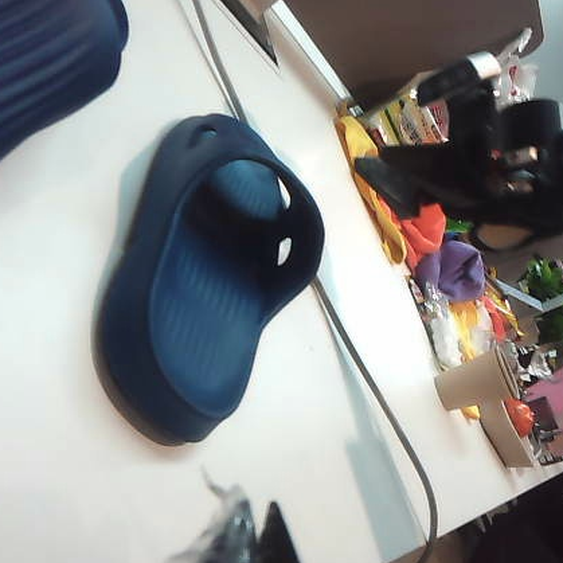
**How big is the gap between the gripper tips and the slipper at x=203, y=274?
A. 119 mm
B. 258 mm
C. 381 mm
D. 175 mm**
B.

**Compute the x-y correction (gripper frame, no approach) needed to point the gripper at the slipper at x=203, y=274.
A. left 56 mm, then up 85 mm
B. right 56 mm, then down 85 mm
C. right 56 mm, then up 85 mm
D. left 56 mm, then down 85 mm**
D.

